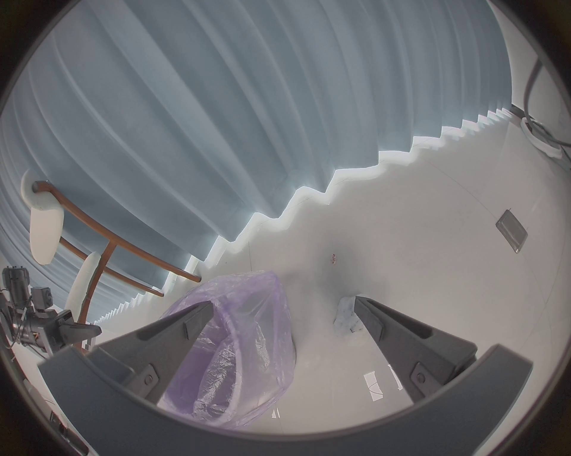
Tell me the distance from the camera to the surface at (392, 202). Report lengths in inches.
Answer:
roughly 17.0 in
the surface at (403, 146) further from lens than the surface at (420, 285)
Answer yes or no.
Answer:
yes
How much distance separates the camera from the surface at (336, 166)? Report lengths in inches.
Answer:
roughly 20.6 in
